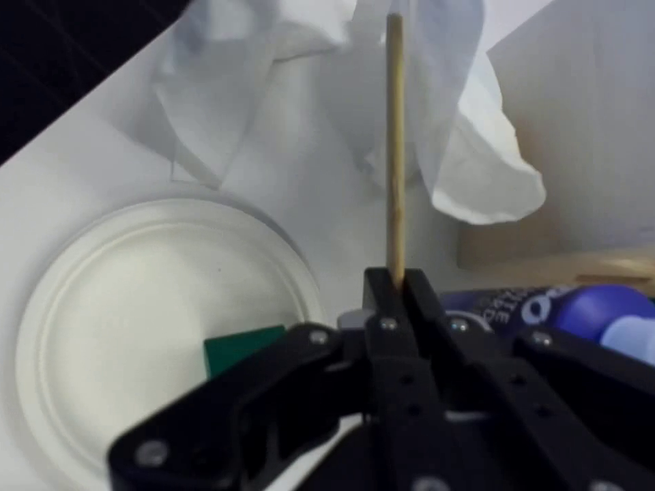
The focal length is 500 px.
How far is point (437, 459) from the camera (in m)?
0.074
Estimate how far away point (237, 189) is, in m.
0.289
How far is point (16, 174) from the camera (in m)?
0.254
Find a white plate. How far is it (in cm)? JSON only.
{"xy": [178, 275], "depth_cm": 27.0}
